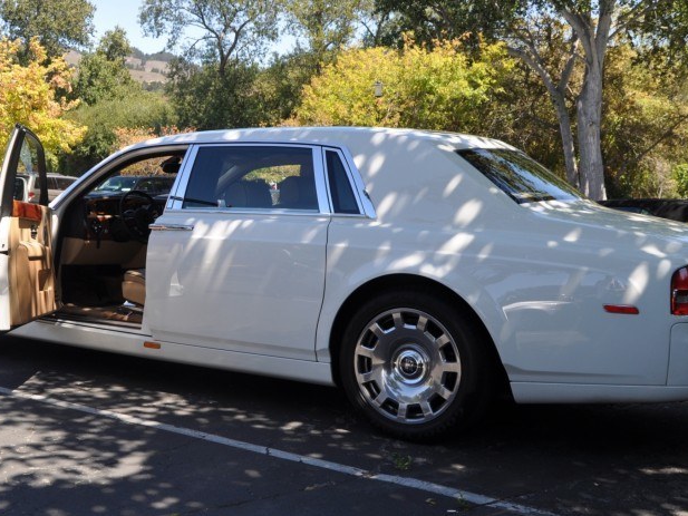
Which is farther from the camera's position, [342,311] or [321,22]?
[321,22]

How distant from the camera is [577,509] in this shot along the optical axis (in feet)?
13.4

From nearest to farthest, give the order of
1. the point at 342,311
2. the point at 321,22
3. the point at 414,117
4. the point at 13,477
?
the point at 13,477, the point at 342,311, the point at 414,117, the point at 321,22

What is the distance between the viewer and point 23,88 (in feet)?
58.4

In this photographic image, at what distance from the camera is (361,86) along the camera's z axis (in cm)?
3075

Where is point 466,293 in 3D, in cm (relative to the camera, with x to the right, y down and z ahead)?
(66, 19, 478)

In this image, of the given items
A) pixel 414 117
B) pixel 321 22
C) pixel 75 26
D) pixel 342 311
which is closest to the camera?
pixel 342 311

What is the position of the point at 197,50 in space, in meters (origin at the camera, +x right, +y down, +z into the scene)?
(-8.94, -12.69, 53.98)

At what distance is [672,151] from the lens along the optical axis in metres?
38.5

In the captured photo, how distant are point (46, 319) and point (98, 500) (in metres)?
2.70

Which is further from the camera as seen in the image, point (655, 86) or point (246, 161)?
point (655, 86)

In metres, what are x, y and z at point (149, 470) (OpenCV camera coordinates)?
(-1.00, 1.10, 4.55)

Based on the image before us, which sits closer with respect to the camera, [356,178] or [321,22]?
[356,178]

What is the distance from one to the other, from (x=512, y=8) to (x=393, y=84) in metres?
8.03

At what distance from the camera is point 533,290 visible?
4.63m

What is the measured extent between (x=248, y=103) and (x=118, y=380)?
4768 cm

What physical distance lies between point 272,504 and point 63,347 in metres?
4.18

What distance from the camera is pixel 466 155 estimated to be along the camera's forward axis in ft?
17.7

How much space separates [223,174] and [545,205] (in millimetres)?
2110

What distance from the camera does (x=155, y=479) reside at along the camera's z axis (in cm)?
442

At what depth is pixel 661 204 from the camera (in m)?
11.7

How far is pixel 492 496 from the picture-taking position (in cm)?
422

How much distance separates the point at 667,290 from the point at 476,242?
1.01 meters
